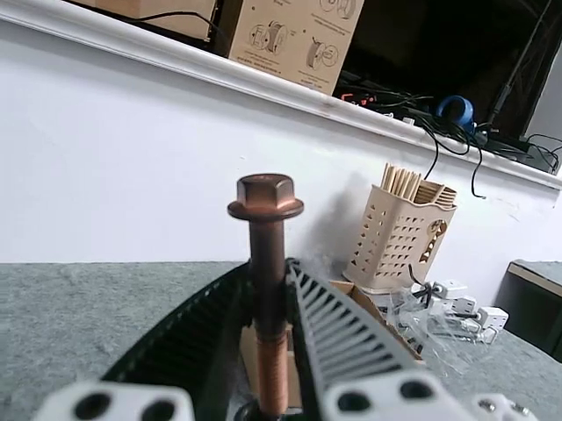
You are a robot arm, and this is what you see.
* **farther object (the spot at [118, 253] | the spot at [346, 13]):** the spot at [346, 13]
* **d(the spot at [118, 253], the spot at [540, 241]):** 140 cm
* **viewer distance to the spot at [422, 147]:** 80 cm
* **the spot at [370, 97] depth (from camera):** 84 cm
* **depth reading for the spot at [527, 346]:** 60 cm
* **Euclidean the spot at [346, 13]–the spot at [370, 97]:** 23 cm
